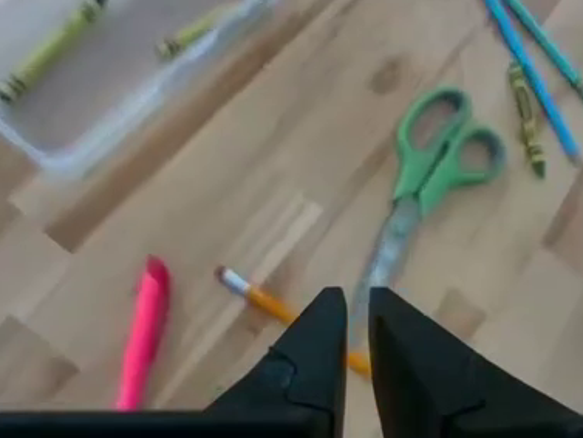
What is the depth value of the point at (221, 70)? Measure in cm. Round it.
About 32 centimetres.
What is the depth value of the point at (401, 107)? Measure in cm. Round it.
About 35 centimetres.
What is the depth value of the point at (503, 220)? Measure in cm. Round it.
About 34 centimetres.
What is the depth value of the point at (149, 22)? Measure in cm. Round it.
About 32 centimetres.
